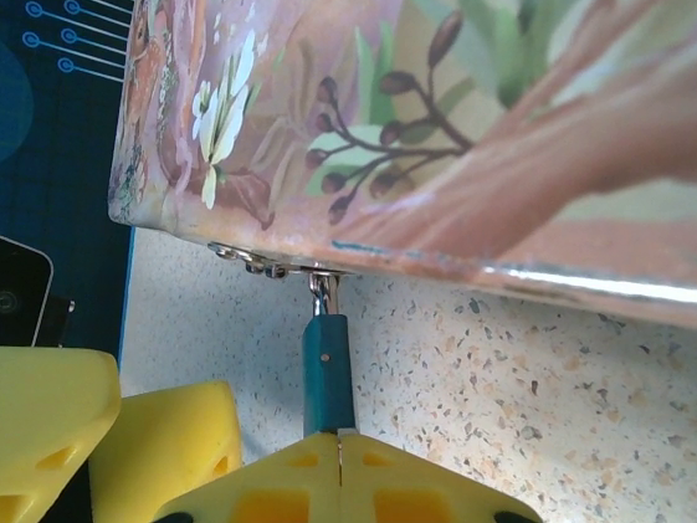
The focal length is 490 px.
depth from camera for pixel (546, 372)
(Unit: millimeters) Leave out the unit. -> 124
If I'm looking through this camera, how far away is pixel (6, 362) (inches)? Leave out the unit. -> 3.4
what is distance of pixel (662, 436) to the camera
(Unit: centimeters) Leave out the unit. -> 10.1
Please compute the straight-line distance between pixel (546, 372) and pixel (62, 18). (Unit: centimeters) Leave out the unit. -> 71.0
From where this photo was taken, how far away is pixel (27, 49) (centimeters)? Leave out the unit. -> 58.2
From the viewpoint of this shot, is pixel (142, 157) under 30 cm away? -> Yes
